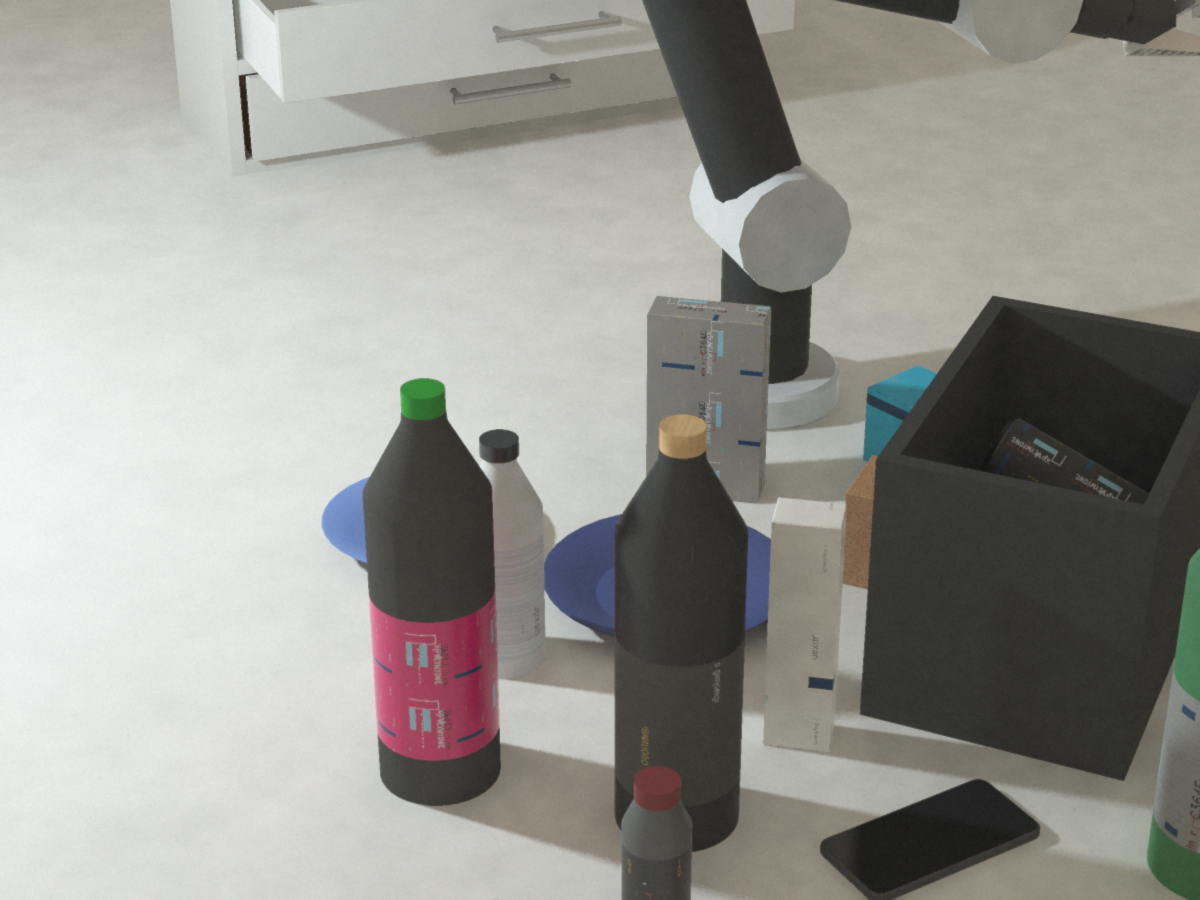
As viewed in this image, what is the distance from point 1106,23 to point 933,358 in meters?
0.371

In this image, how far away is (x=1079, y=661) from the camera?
1.586 m

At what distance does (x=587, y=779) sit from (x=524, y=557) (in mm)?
177

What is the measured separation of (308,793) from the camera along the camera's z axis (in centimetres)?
160.6

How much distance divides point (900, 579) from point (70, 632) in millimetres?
664

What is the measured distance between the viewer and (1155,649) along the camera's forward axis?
5.350 ft

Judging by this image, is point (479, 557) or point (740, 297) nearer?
point (479, 557)

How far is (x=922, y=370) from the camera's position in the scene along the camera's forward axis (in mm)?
2024

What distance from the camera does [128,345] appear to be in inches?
88.39

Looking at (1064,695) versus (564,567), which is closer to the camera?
(1064,695)

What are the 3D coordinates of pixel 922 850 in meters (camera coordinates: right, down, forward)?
(0.221, 0.274, 1.534)

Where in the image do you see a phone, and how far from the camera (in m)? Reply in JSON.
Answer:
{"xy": [929, 840], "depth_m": 1.544}

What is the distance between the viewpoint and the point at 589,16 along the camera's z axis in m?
2.551

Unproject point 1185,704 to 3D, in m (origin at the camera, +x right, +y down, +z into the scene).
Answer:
(0.378, 0.164, 1.447)

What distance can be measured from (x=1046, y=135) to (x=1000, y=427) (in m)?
0.988

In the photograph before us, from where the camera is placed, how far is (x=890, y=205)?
8.384ft

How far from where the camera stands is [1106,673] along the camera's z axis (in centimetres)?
158.1

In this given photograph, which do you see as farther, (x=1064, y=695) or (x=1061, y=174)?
(x=1061, y=174)
